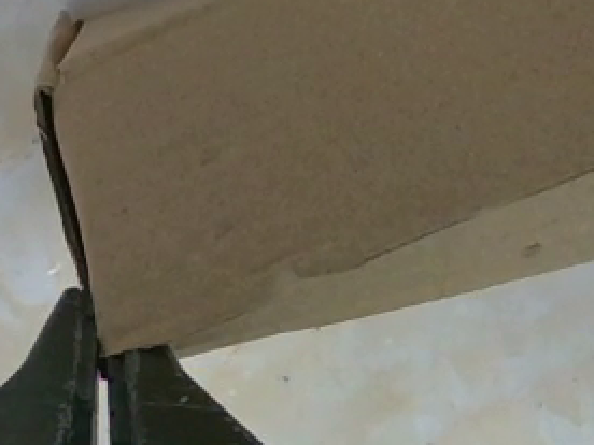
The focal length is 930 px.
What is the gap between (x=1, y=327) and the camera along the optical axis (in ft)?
0.772

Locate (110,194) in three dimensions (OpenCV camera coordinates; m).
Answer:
(-0.027, -0.004, 0.131)

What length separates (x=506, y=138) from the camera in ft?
0.438

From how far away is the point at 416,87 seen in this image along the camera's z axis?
0.137 metres

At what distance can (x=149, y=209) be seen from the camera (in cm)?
12.9

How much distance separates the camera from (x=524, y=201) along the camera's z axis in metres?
0.132

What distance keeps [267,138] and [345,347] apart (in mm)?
139

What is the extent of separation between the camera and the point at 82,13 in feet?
0.730

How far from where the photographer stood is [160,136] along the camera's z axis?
0.443 ft

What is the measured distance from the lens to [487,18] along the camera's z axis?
14.3cm

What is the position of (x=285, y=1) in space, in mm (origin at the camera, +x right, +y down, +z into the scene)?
(-2, -34, 146)

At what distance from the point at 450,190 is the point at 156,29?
52mm

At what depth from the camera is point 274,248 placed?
0.412 ft

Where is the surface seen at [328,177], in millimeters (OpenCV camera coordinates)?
(4, -6, 131)
